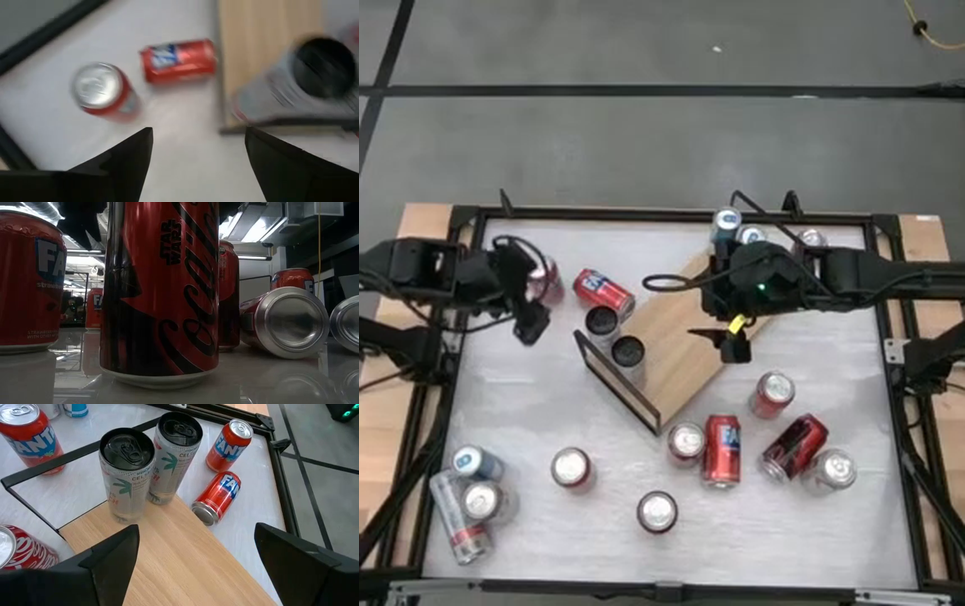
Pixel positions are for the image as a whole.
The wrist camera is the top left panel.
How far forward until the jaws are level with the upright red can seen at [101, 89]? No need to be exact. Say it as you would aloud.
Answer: Ten centimetres.
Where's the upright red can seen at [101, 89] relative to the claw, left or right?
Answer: Left.
